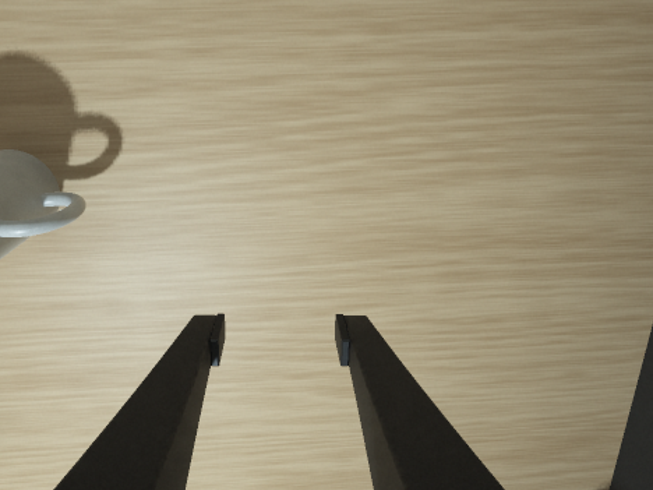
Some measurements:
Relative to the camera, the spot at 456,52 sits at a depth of 32 cm.
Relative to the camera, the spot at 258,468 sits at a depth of 45 cm.
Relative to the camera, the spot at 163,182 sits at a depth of 32 cm.
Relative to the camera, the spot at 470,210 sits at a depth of 37 cm.
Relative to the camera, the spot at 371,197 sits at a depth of 35 cm.
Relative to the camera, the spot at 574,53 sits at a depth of 33 cm.
